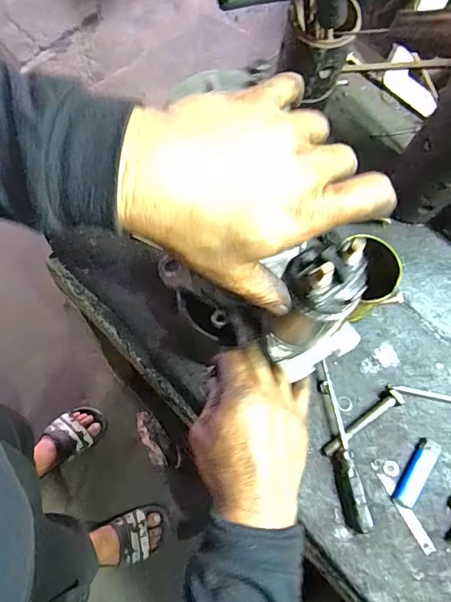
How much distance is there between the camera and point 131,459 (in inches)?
47.21

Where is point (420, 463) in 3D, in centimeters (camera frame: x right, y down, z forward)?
(21.7, 18.2, 50.7)

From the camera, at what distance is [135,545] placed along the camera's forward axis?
3.572 ft

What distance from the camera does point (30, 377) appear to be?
1.20 metres

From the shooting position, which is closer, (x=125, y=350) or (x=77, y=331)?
(x=125, y=350)

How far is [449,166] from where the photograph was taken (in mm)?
497

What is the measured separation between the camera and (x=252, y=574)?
11.55 inches

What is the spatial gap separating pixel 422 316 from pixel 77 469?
994 millimetres

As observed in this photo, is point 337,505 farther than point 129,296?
No

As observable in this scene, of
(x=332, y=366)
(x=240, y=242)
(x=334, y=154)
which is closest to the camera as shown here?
(x=240, y=242)

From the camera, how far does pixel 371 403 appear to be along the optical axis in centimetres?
53.3

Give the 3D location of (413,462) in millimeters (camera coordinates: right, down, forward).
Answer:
(210, 182, 508)

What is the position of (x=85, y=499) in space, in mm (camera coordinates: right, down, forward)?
(-375, 528, 1161)

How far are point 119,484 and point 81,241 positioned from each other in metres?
0.85

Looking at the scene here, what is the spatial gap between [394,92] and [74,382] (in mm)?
1017

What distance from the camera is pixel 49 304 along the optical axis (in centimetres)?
126.0

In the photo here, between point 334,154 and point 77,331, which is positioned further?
point 77,331

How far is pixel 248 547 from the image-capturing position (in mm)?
303

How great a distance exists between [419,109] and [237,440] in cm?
55.3

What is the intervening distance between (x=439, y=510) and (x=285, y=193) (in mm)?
438

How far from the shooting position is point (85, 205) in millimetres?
208

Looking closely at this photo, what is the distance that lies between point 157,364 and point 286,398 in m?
0.22

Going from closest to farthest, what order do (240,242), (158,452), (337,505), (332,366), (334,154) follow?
(240,242) < (334,154) < (337,505) < (332,366) < (158,452)
